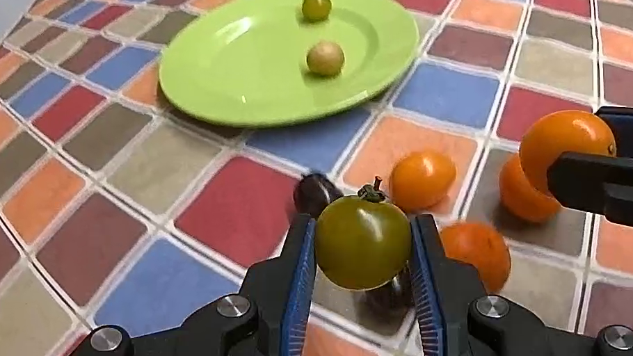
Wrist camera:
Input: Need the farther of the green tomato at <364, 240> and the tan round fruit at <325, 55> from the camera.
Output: The tan round fruit
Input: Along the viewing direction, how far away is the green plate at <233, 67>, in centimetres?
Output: 35.1 cm
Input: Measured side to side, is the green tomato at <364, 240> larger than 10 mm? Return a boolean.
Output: True
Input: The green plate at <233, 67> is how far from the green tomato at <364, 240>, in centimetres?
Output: 27.4 cm
